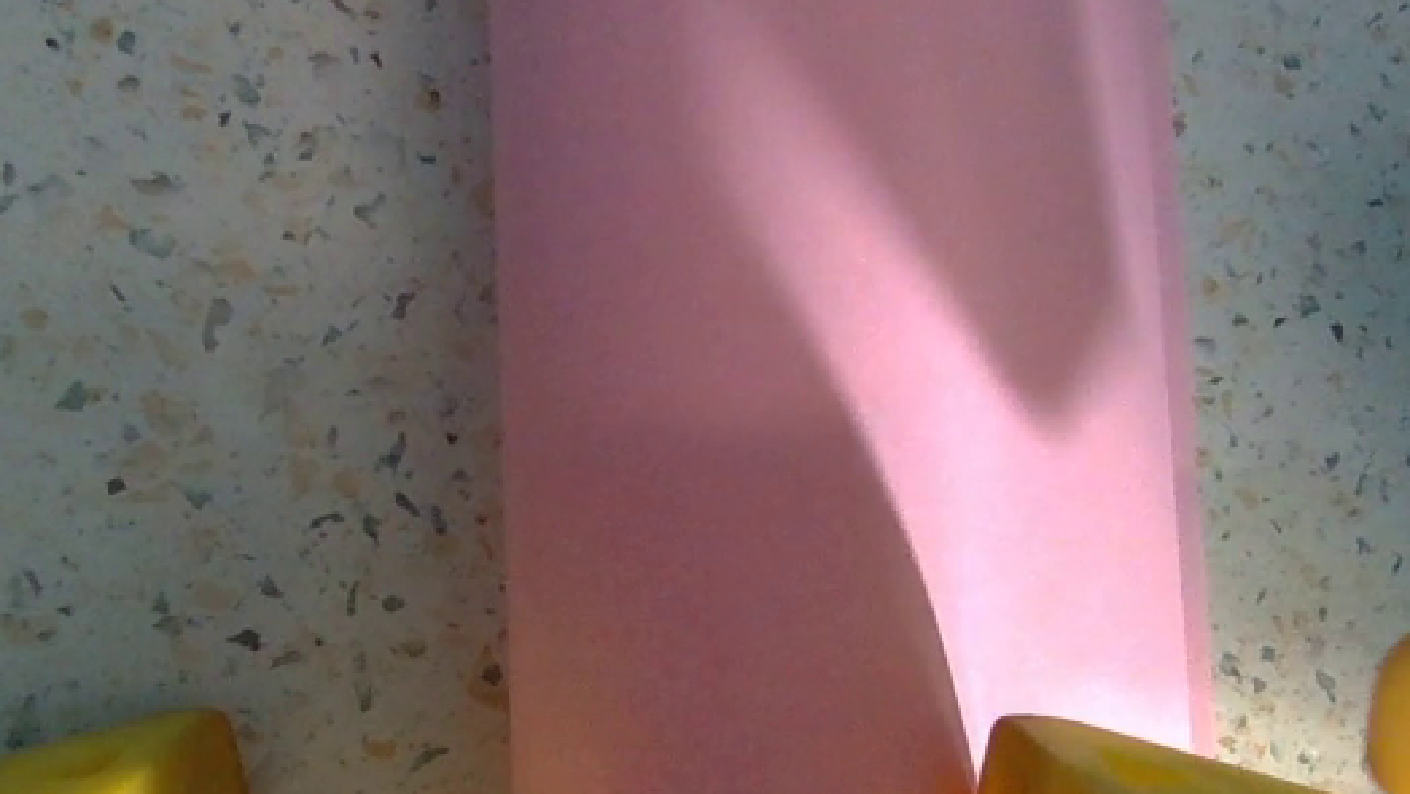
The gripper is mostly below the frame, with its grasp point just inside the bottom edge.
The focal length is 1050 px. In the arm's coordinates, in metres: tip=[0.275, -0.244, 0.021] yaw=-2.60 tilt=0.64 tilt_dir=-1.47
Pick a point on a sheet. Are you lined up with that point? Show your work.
Sheet: at (805, 283)
Going straight down, the gripper lands at: (606, 770)
Gap right in the image ~ 0.017 m
Gap up in the image ~ 0.044 m
Image right, in the arm's axes = (cos(yaw), sin(yaw)) = (cos(-2.60), sin(-2.60)) = (-0.857, -0.516)
Image up, in the arm's axes = (-sin(yaw), cos(yaw)) = (0.516, -0.857)
Move = gap right * image right + gap up * image up = 0.017 * (-0.857, -0.516) + 0.044 * (0.516, -0.857) = (0.008, -0.046) m
New position = tip + move = (0.275, -0.244) + (0.008, -0.046) = (0.283, -0.290) m
Length of the move = sqrt(0.008**2 + (-0.046)**2) = 0.047 m
Lined up (within 0.02 m)? 0.047 >= 0.02, so no
